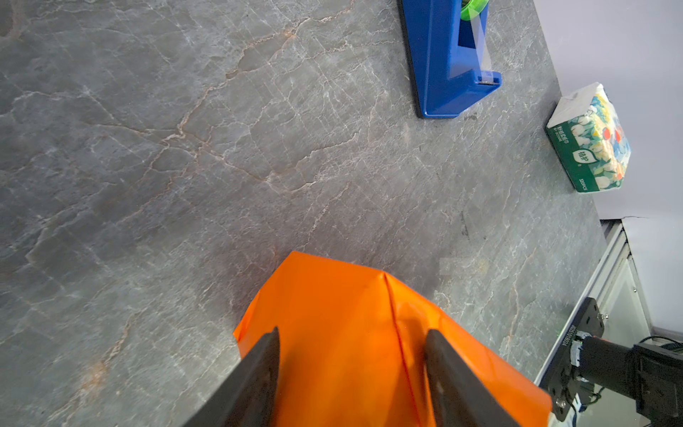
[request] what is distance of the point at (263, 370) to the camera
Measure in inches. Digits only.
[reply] 2.9
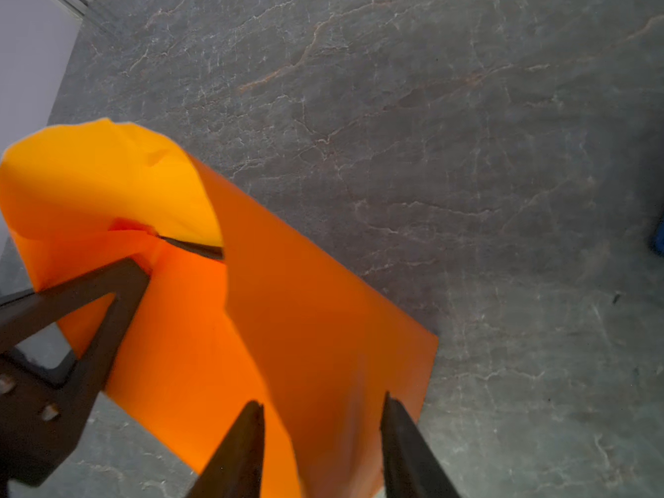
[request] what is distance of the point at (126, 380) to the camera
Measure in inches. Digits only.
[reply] 6.2
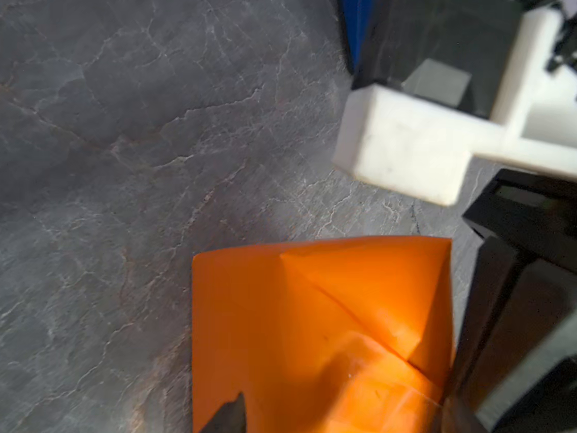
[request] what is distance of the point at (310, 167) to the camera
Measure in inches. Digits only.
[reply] 10.3
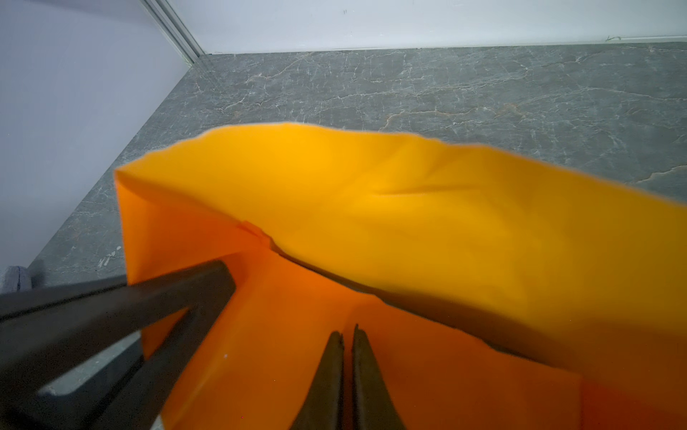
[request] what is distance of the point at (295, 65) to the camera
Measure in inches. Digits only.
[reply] 17.2
